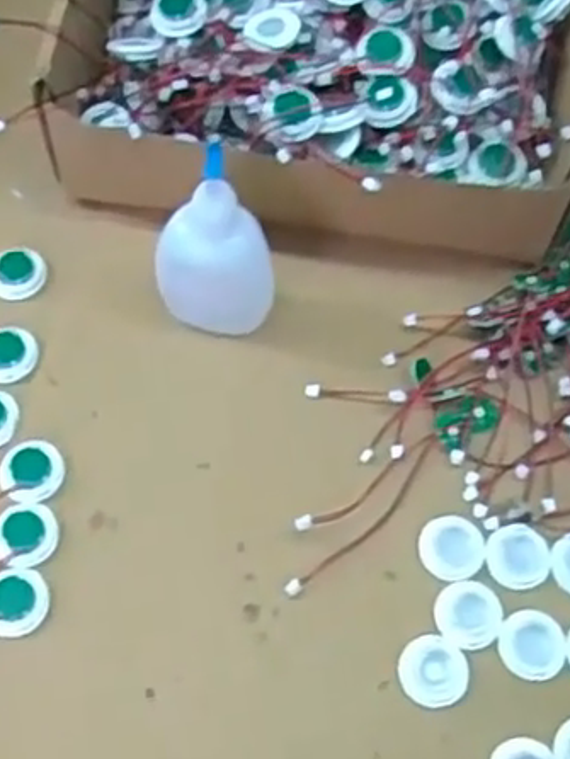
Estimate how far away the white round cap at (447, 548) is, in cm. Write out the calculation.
Opposite edges: (417, 548), (485, 548)
Real size ≈ 2.4 cm
Size in pixels = 485 - 417 = 68 px
Focal length ≈ 1070 px
Distance from the camera = focal length * real size / size in pixels = 1070 * 2.4 / 68 = 37.8 cm
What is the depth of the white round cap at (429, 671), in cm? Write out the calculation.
Opposite edges: (433, 633), (433, 709)
Real size ≈ 2.6 cm
Size in pixels = 709 - 633 = 76 px
Distance from the camera = focal length * real size / size in pixels = 1070 * 2.6 / 76 = 36.6 cm
